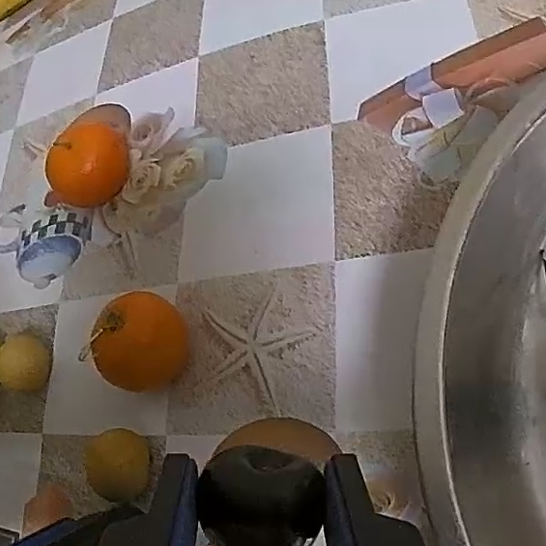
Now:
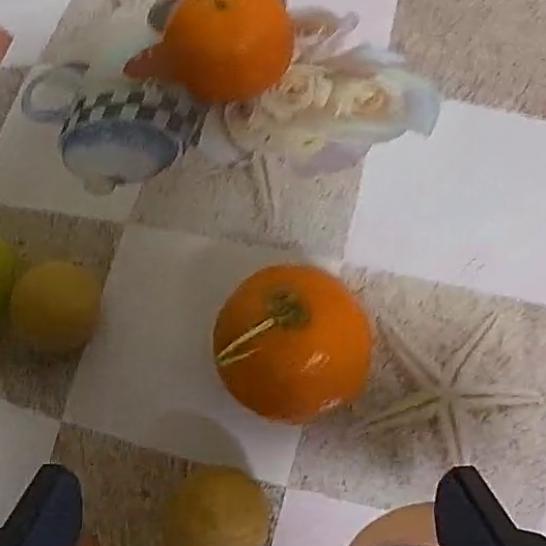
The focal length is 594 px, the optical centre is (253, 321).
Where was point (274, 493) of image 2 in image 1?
[159, 441]
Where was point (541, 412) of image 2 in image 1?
[319, 339]
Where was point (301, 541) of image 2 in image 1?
hidden
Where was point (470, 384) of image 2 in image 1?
[265, 335]
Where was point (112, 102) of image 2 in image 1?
[41, 227]
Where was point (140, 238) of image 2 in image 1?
[67, 309]
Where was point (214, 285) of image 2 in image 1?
hidden
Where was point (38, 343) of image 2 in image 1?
[15, 388]
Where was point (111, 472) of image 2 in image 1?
[72, 456]
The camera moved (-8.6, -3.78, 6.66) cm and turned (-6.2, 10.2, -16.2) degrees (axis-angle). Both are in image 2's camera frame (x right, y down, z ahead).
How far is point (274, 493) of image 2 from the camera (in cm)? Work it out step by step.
Match in image 1: (159, 441)
Lens distortion: too large to triangulate
Depth by eye ≈ 14.3 cm
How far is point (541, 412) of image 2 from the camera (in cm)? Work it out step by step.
Match in image 1: (319, 339)
Lens distortion: too large to triangulate
Depth by eye ≈ 13.7 cm
